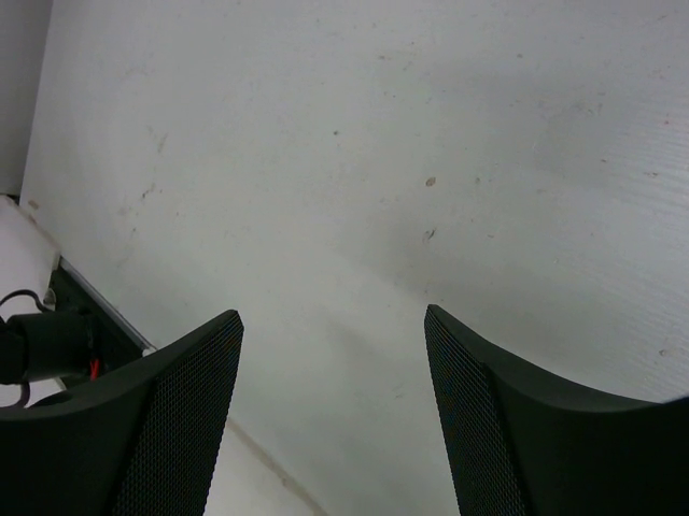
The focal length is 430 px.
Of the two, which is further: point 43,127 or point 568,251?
point 43,127

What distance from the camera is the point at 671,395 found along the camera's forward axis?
0.162 metres

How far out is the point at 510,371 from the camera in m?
0.087

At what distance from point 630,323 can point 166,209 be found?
0.329 metres

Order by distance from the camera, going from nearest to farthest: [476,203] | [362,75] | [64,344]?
[476,203]
[362,75]
[64,344]

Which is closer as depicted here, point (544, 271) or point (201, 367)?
point (201, 367)

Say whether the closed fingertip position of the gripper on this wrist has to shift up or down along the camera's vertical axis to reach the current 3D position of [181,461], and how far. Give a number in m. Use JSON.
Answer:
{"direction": "down", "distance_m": 0.026}

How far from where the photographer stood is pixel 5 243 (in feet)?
1.806

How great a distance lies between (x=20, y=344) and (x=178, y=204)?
0.583 feet

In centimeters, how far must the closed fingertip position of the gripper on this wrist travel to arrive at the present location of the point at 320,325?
11.2

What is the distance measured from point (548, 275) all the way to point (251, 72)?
23.5 cm

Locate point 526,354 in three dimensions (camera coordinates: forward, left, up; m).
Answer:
(0.192, -0.082, -0.042)

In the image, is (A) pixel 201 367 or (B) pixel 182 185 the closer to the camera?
(A) pixel 201 367

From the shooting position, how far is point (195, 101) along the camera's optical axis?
12.98 inches

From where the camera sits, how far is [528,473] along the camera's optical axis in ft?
0.214

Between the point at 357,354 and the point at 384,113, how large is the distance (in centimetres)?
13.6

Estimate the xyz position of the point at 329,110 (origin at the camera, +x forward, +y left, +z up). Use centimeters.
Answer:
(25.5, 1.0, 9.2)

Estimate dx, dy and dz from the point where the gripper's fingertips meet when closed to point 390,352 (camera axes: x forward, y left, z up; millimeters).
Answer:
(83, -29, -30)

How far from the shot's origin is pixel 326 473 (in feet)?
0.842

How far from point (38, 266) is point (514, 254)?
53.3 cm

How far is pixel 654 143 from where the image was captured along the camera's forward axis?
0.165 metres

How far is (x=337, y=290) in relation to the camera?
0.828ft

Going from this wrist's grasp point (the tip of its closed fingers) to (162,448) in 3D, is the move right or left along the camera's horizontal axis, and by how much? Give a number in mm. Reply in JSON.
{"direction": "left", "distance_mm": 33}

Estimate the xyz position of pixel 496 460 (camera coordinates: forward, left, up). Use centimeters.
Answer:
(7.9, -2.8, -3.7)

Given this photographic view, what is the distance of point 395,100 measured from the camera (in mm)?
230

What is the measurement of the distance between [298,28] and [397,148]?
114 millimetres

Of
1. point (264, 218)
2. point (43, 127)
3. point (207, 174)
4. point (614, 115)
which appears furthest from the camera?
point (43, 127)
